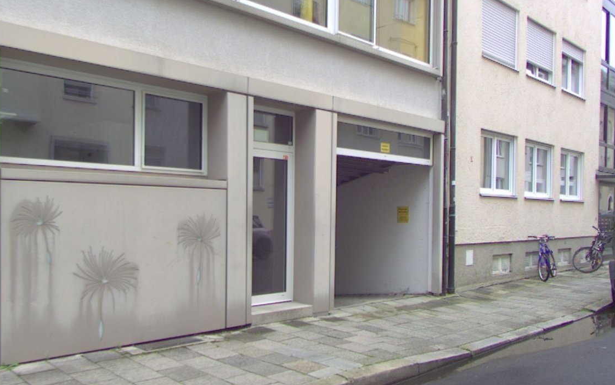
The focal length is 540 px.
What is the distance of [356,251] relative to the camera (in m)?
11.7

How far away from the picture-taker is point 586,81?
16.8 meters

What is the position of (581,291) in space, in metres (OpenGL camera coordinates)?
(5.35, -1.91, -11.70)

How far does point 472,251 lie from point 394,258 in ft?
5.36

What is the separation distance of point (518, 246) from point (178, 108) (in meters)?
9.04

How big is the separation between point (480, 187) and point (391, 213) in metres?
2.01

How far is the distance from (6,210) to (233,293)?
291 centimetres

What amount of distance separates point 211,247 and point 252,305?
4.40ft

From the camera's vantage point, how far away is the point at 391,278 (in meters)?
11.2

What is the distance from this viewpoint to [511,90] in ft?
42.3

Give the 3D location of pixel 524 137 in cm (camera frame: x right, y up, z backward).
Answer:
(486, 118, -1343)

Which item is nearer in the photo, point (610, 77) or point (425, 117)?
point (425, 117)

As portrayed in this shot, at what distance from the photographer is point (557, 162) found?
14980 mm

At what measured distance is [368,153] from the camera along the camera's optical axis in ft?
29.5

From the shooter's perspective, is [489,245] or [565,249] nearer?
[489,245]

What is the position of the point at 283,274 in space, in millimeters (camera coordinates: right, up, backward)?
(-367, -1189, -8214)

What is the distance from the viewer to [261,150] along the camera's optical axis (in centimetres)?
764

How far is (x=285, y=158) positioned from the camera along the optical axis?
8.20 meters

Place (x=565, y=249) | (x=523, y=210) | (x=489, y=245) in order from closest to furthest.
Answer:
1. (x=489, y=245)
2. (x=523, y=210)
3. (x=565, y=249)

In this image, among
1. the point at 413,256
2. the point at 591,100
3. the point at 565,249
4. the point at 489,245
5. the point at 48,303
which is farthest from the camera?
the point at 591,100

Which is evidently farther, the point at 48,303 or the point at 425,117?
the point at 425,117

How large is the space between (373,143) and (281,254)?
2.40 meters

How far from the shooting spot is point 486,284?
39.0 feet
